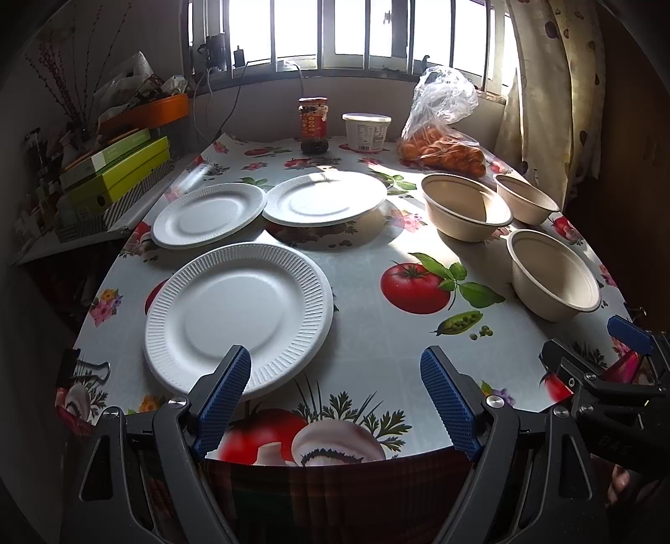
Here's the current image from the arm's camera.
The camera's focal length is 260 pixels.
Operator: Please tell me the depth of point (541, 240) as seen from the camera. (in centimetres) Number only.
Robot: 23.6
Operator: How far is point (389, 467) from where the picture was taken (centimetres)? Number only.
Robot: 12.2
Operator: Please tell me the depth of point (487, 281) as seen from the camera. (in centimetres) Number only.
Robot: 24.0
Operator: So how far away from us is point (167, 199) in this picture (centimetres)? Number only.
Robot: 36.8
